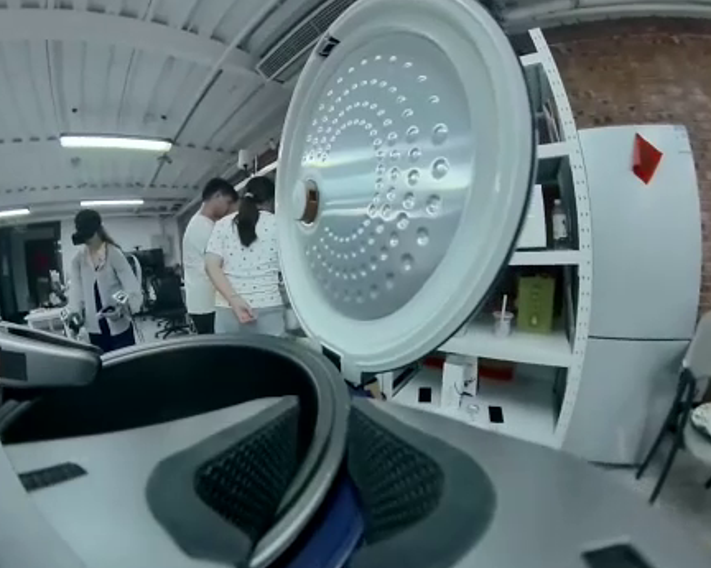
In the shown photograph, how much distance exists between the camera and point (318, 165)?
0.212m

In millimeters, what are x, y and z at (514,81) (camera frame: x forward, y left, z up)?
(69, -61, 73)

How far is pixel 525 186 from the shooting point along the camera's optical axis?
74 millimetres

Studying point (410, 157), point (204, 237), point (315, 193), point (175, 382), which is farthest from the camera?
point (204, 237)

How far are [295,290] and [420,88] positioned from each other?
7.91 inches

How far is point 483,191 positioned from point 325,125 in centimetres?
16.5

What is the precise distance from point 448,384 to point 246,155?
258.3 cm

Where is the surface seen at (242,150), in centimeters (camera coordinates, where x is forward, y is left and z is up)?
(214.7, 110.7, 135.1)

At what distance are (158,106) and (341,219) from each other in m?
3.118

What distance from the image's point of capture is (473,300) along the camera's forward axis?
90 millimetres

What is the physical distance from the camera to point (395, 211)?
14.1 centimetres

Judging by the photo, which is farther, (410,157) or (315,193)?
(315,193)

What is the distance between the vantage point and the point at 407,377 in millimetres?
1609

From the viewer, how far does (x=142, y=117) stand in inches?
71.41

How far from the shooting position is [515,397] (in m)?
1.240

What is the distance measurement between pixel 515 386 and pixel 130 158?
5016mm

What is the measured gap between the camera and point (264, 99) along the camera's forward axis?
2217mm

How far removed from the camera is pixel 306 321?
0.716 ft

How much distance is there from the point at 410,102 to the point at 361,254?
0.099m

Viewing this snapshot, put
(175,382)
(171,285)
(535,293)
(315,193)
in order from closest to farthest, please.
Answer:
(175,382) → (315,193) → (535,293) → (171,285)

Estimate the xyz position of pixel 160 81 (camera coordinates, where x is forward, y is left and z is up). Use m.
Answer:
(1.450, 1.717, 1.868)

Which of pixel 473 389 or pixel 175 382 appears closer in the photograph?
pixel 175 382

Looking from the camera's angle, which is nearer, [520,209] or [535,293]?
[520,209]
